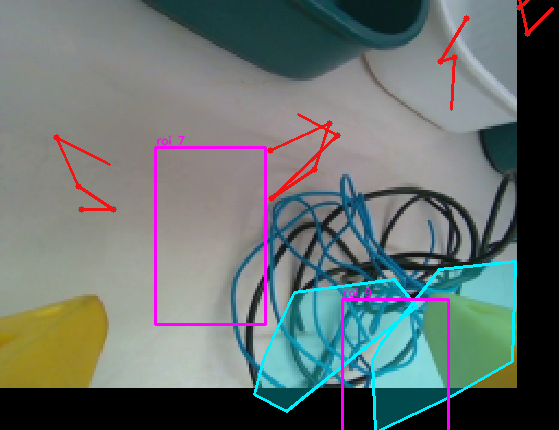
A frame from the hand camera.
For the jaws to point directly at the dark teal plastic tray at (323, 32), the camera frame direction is up.
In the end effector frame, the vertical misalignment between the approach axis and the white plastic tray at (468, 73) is 5.6 centimetres up.
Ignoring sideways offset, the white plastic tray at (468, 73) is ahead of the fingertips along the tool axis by 13.0 centimetres.
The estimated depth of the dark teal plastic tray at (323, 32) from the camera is 13.3 centimetres.
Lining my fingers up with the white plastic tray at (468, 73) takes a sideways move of 12.2 centimetres to the right.
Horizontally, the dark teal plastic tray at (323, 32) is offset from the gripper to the right.
